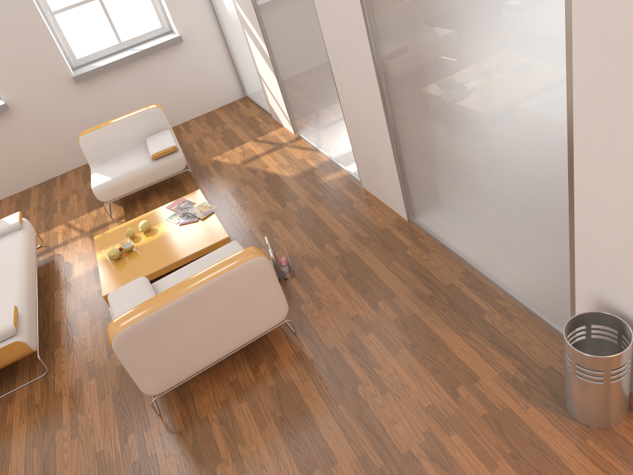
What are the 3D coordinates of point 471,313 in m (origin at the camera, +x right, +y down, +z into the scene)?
(0.86, 0.42, 3.05)

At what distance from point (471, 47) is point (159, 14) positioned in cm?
538

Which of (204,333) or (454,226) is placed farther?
(454,226)

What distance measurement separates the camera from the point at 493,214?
2845mm

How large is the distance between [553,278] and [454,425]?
2.75 feet

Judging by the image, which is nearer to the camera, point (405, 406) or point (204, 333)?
point (405, 406)

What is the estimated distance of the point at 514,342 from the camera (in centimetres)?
281

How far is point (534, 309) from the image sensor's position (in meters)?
2.90

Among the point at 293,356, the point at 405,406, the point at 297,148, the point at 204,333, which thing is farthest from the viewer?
the point at 297,148

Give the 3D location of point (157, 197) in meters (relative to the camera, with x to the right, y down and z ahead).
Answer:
(-1.57, -0.39, 5.42)

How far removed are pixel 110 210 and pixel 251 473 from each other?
363cm

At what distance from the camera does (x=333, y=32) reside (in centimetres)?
363

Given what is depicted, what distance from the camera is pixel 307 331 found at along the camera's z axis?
3296 millimetres

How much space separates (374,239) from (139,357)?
1.79 m

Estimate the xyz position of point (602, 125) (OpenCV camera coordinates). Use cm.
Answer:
(98, -39, 188)

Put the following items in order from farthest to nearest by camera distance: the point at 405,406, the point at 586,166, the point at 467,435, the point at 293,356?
the point at 293,356 > the point at 405,406 > the point at 467,435 > the point at 586,166

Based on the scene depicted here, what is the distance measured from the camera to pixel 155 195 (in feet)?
17.9

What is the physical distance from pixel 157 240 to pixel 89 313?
75 cm

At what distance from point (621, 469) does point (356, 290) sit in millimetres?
1714

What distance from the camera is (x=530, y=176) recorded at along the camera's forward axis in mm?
2413

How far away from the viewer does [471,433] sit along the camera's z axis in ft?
8.10

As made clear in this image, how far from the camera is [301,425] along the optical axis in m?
2.75
